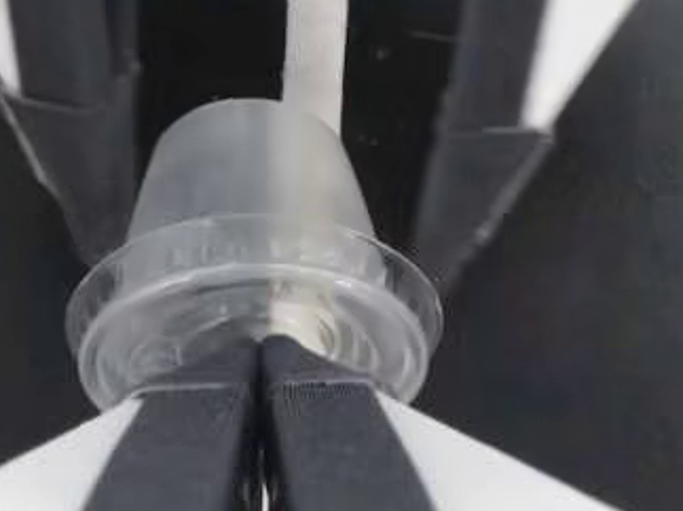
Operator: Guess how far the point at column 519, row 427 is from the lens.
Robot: 19.0 cm
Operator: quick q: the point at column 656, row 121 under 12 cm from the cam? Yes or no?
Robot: no
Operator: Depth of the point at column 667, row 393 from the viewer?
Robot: 19.3 cm
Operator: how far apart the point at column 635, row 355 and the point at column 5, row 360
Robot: 8.9 cm
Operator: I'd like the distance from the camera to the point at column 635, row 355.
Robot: 19.5 cm
